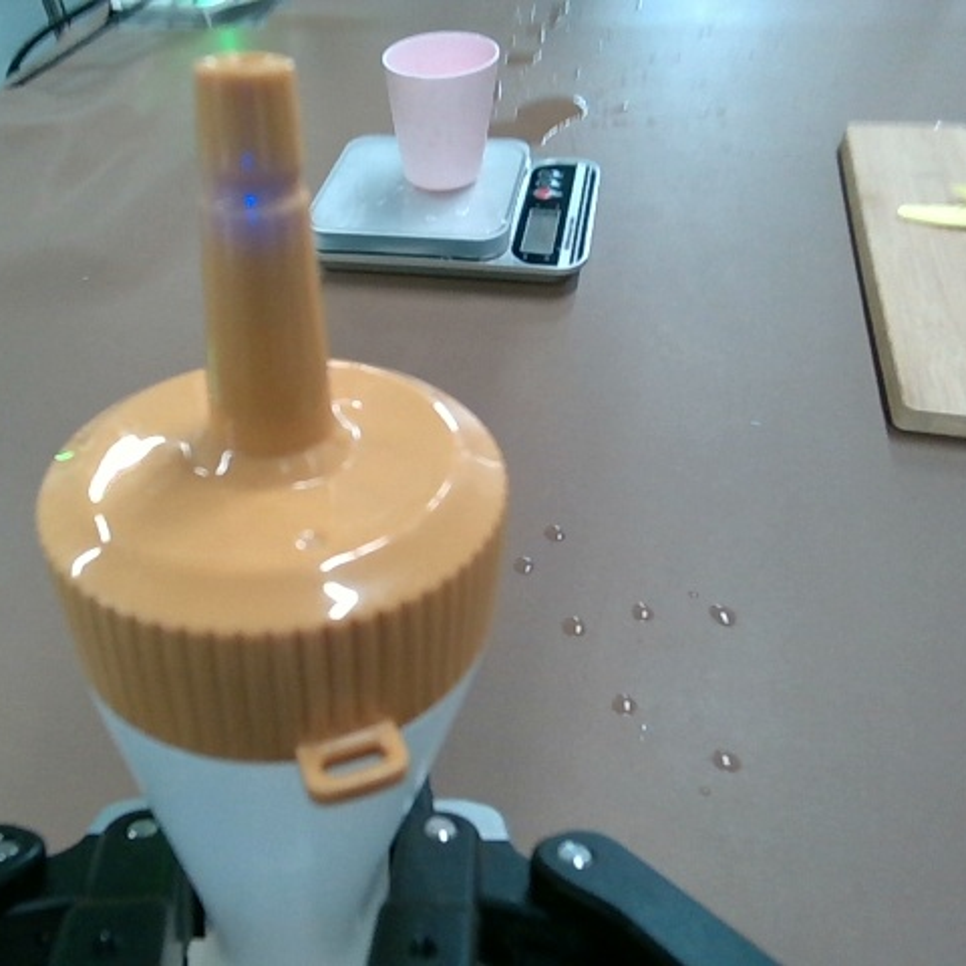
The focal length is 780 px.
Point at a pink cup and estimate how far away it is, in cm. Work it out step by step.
Pixel: (441, 71)
Endpoints: (391, 111), (492, 111)
Size in pixels = 492 − 391 = 101 px
Real size ≈ 6.8 cm
Depth = focal length × real size / size in pixels = 780 × 6.8 / 101 = 52.5 cm
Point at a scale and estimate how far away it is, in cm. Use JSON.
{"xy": [518, 226], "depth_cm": 54.9}
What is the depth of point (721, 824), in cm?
29.9
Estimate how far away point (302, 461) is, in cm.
8.2
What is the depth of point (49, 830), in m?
0.324
